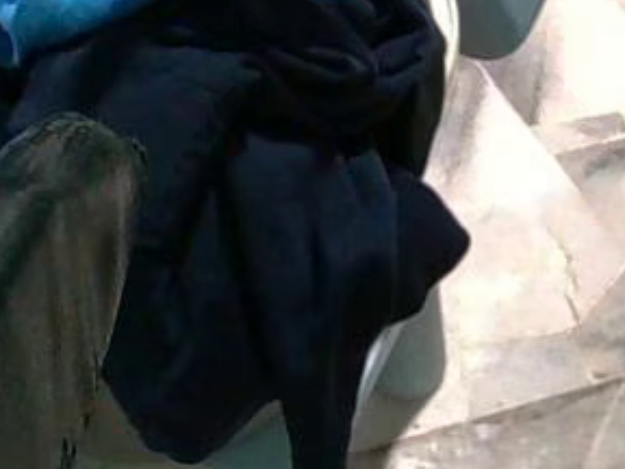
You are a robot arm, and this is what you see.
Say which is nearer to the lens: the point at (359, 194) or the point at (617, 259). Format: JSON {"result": "point at (359, 194)"}
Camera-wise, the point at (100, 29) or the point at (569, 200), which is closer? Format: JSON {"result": "point at (100, 29)"}
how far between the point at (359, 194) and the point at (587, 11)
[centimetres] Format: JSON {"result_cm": 111.6}
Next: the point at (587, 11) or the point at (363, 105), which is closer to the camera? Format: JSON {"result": "point at (363, 105)"}
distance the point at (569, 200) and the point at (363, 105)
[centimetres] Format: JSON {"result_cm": 84.3}
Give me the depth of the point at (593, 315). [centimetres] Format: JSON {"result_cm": 102.5}
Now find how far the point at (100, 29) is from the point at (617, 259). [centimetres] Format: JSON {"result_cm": 89.4}
